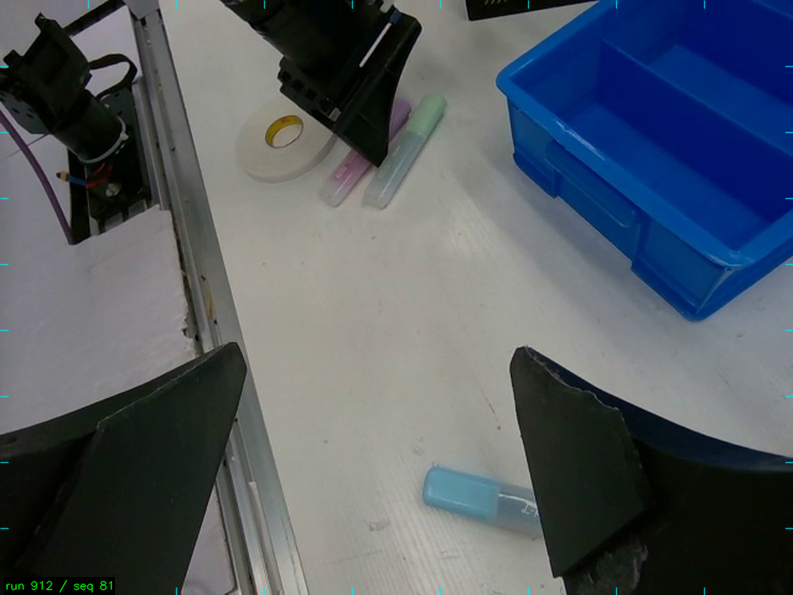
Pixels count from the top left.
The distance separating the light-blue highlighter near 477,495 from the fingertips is 0.18 m.
